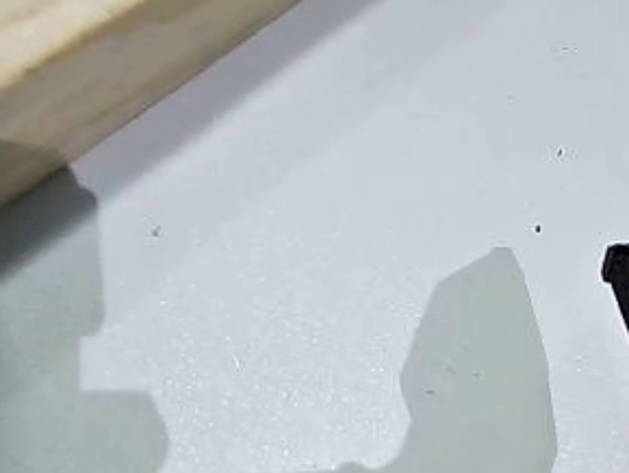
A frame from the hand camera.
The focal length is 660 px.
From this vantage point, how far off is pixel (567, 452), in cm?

roughly 11.6 centimetres

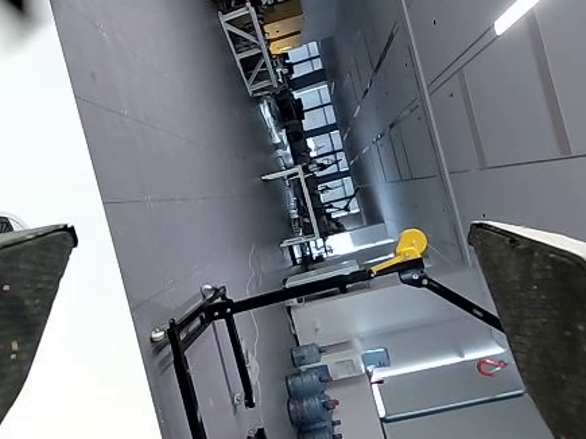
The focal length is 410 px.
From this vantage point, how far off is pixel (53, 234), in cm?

roughly 8.8 centimetres

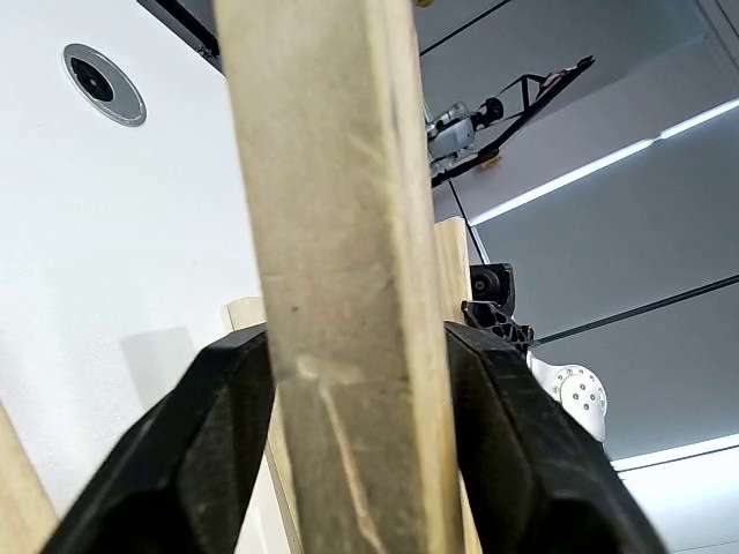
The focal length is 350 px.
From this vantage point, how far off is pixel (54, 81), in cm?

roughly 22.5 centimetres

